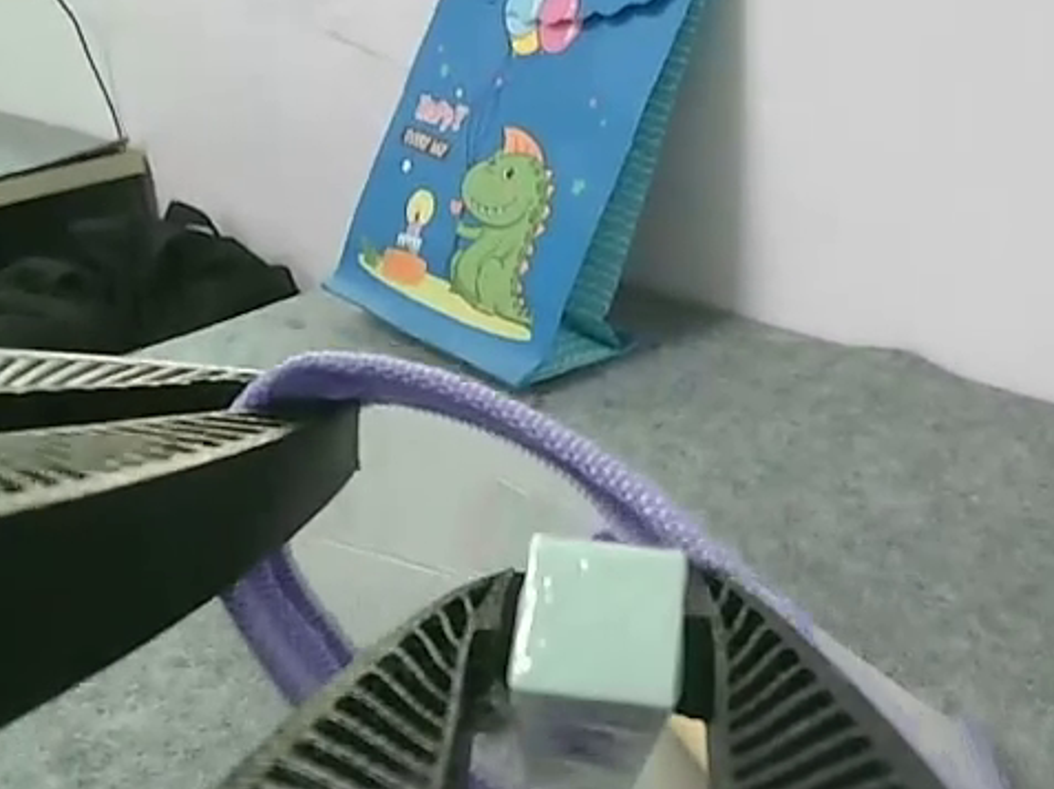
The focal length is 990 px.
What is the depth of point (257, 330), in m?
0.63
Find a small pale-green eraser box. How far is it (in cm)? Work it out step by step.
Pixel: (597, 653)
Edges: (508, 660), (682, 676)
Span in the image = √((682 - 508)² + (676 - 660)²) = 175 px
Real span ≈ 2.0 cm
Depth = focal length · real span / span in the image = 990 · 2.0 / 175 = 11.3 cm
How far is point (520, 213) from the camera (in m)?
0.54
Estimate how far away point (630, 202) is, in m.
0.52
